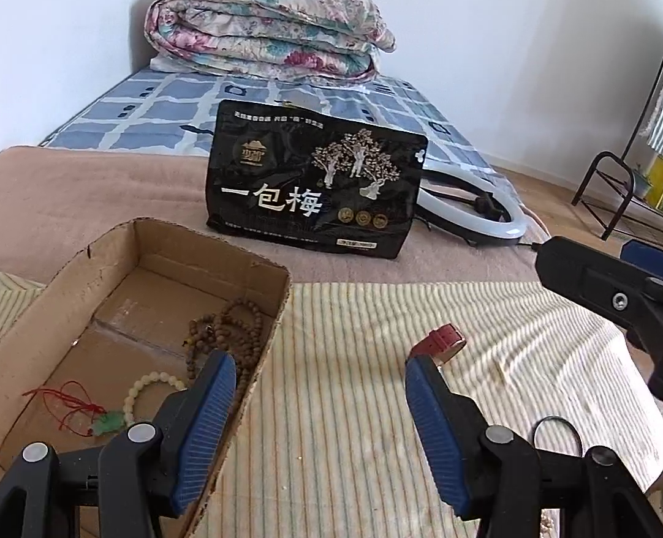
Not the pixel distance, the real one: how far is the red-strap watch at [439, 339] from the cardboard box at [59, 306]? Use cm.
31.2 cm.
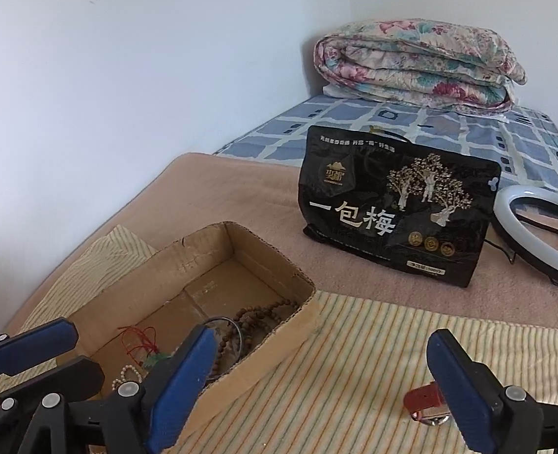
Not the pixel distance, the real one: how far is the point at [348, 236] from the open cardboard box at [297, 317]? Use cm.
15.6 cm.
